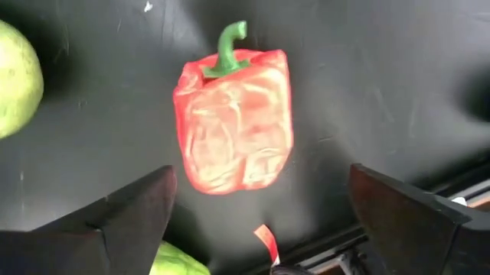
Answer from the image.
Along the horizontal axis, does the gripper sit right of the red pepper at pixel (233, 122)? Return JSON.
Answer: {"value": true}
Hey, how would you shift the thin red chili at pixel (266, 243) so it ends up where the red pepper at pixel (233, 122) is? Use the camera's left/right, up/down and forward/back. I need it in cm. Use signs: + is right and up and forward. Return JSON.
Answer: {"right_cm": -2.6, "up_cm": 10.8, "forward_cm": -11.6}
